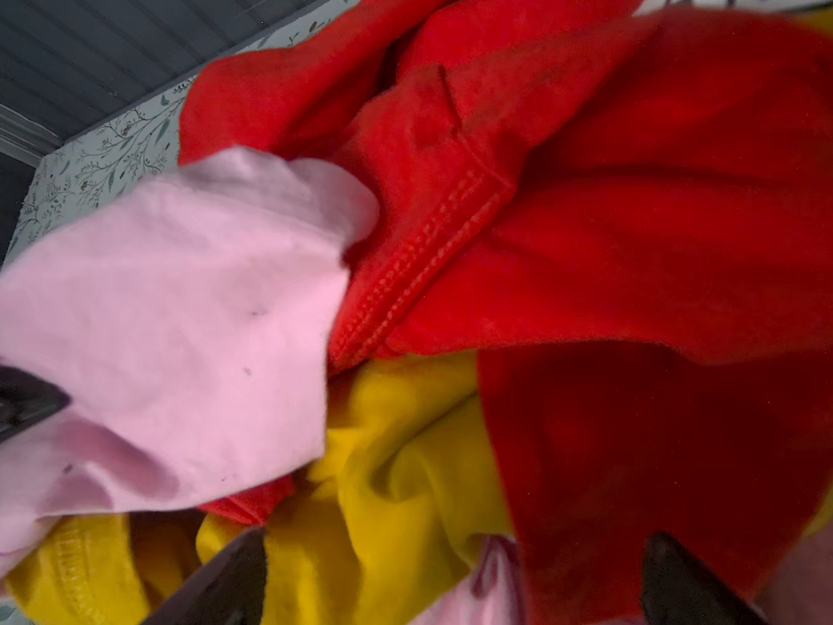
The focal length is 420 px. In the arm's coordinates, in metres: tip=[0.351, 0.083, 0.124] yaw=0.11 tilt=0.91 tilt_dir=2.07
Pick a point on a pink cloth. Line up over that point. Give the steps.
Pink cloth: pixel (170, 306)
Where the gripper would land: (476, 545)
Gap right in the picture: about -0.068 m
Gap up in the picture: about 0.057 m
Picture right, in the arm's axes = (cos(yaw), sin(yaw)) = (cos(0.11), sin(0.11)) = (0.994, 0.110)
Picture up, in the arm's axes = (-sin(yaw), cos(yaw)) = (-0.110, 0.994)
Move = gap right * picture right + gap up * picture up = -0.068 * (0.994, 0.110) + 0.057 * (-0.110, 0.994) = (-0.074, 0.049) m
Target = tip + move = (0.351, 0.083) + (-0.074, 0.049) = (0.277, 0.132) m
Length of the move = sqrt((-0.074)^2 + 0.049^2) = 0.089 m
Lined up to begin with (within 0.02 m)? 0.089 >= 0.02, so no
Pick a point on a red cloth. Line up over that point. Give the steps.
Red cloth: pixel (535, 106)
Where the gripper would land: (476, 545)
Gap right in the picture: about 0.033 m
Gap up in the picture: about 0.083 m
Picture right, in the arm's axes = (cos(yaw), sin(yaw)) = (cos(0.11), sin(0.11)) = (0.994, 0.110)
Picture up, in the arm's axes = (-sin(yaw), cos(yaw)) = (-0.110, 0.994)
Move = gap right * picture right + gap up * picture up = 0.033 * (0.994, 0.110) + 0.083 * (-0.110, 0.994) = (0.024, 0.086) m
Target = tip + move = (0.351, 0.083) + (0.024, 0.086) = (0.375, 0.169) m
Length of the move = sqrt(0.024^2 + 0.086^2) = 0.089 m
Lined up to begin with (within 0.02 m)? 0.089 >= 0.02, so no
